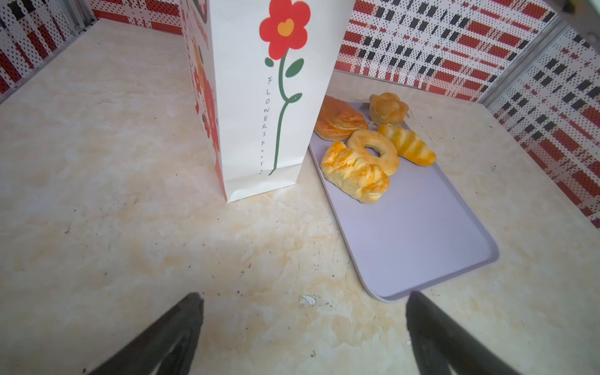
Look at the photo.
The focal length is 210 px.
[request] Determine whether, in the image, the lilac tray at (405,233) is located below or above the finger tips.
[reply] Above.
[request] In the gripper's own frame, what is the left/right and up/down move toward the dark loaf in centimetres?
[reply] right by 7.0, then up by 1.3
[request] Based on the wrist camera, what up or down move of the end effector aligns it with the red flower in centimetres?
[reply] up by 11.4
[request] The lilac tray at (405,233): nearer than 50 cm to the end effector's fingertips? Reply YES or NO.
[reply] YES.
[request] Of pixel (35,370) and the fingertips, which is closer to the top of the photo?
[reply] The fingertips.
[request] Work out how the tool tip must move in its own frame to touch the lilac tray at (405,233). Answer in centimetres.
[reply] right by 16.2, then down by 12.4, then forward by 20.0
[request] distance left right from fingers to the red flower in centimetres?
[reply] left by 1.2
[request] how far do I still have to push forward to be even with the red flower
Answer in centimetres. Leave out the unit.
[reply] 12.2
